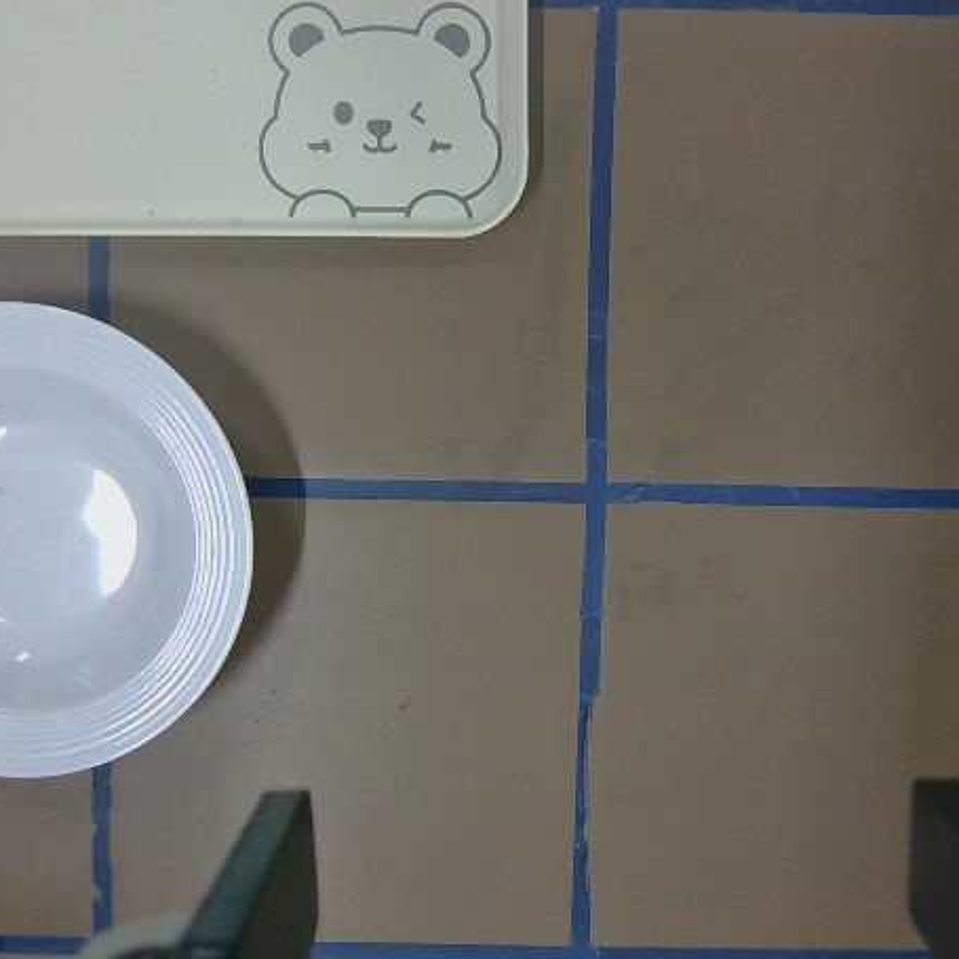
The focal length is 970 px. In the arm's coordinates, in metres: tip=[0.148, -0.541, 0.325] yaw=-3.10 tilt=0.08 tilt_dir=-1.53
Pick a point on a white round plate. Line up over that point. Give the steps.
White round plate: pixel (53, 525)
Where the gripper would land: (561, 562)
Gap right in the picture ≈ -0.249 m
Gap up in the picture ≈ 0.023 m
Picture right, in the arm's axes = (cos(yaw), sin(yaw)) = (cos(-3.10), sin(-3.10)) = (-0.999, -0.042)
Picture up, in the arm's axes = (-sin(yaw), cos(yaw)) = (0.042, -0.999)
Move = gap right × picture right + gap up × picture up = -0.249 × (-0.999, -0.042) + 0.023 × (0.042, -0.999) = (0.250, -0.013) m
Target = tip + move = (0.148, -0.541) + (0.250, -0.013) = (0.398, -0.554) m
Length of the move = √(0.250² + (-0.013)²) = 0.250 m
Lined up before the move (within 0.02 m)? 0.250 ≥ 0.02, so no
